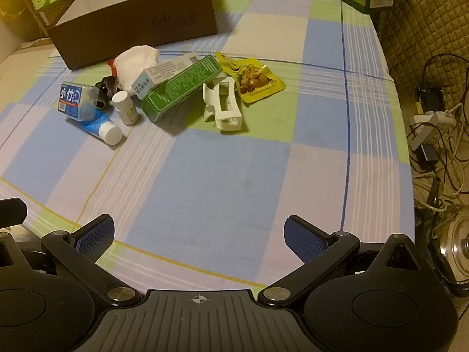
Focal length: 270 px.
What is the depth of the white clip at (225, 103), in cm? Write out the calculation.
Real size ≈ 4.1 cm
Edges: (205, 104), (237, 103)
Apparent size = √((237 − 205)² + (104 − 103)²) = 32 px
Depth = focal length × real size ÷ apparent size = 270 × 4.1 ÷ 32 = 34.6 cm
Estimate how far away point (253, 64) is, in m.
0.42
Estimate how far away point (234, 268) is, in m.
0.24
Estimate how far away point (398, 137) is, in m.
0.28
